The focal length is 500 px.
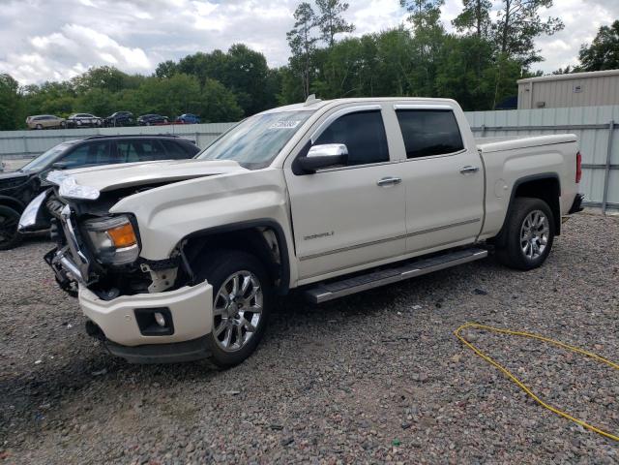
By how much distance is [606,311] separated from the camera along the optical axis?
4703 millimetres

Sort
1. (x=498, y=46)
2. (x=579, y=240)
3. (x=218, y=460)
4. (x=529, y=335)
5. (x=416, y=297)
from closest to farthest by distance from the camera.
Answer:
(x=218, y=460) → (x=529, y=335) → (x=416, y=297) → (x=579, y=240) → (x=498, y=46)

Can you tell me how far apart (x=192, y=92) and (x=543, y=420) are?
7161 cm

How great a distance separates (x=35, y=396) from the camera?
11.7 feet

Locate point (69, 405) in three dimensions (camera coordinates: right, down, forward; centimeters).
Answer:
(-166, 119, 345)

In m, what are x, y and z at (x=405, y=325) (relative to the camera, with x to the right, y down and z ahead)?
(0.87, 0.84, 4.53)

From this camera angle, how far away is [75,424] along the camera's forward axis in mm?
3223

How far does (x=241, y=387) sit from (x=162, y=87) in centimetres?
7021

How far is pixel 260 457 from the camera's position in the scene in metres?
2.83

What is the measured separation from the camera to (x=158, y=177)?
3400 mm

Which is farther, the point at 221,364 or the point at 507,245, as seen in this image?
the point at 507,245

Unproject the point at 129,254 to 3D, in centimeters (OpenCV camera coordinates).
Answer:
(-116, 14, 322)

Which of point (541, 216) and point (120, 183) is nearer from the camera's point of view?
point (120, 183)

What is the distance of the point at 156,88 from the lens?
67750mm

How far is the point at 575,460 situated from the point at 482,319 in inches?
77.4

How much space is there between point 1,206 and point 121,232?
644cm

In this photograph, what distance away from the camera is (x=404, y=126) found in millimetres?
4828

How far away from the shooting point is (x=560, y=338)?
13.6 ft

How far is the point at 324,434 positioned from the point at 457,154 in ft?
10.8

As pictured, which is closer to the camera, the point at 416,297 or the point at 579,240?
the point at 416,297

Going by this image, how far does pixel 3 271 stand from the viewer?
705 cm

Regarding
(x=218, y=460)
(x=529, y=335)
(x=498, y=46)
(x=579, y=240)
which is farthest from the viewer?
(x=498, y=46)

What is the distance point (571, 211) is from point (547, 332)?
9.03ft
